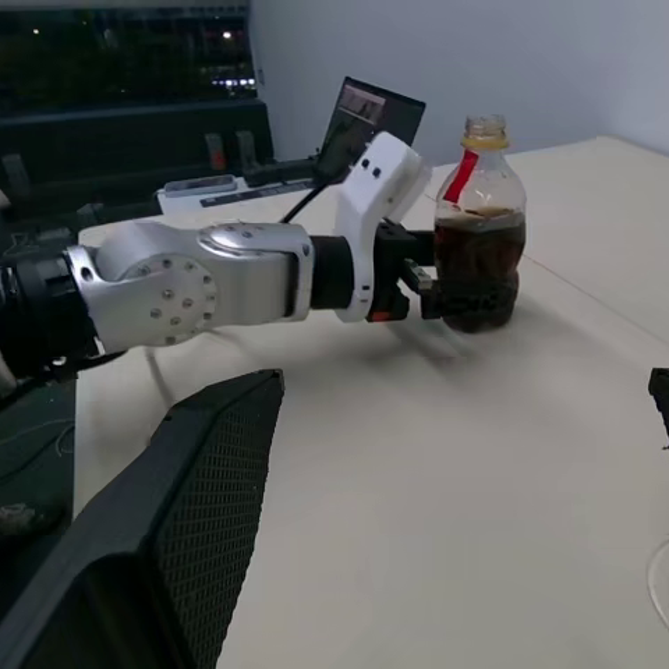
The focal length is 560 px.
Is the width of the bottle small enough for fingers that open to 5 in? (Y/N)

Y.

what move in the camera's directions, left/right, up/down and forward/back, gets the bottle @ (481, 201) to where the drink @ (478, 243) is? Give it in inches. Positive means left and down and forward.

[0.0, 1.0, 0.2]

